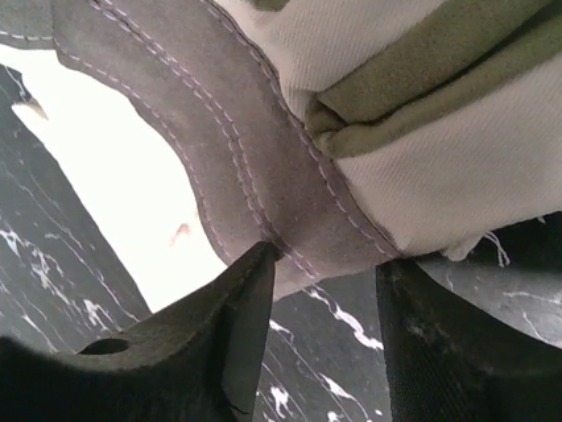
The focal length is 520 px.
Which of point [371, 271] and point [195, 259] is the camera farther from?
point [195, 259]

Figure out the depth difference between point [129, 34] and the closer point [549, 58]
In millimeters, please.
74 mm

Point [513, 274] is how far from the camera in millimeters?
125 mm

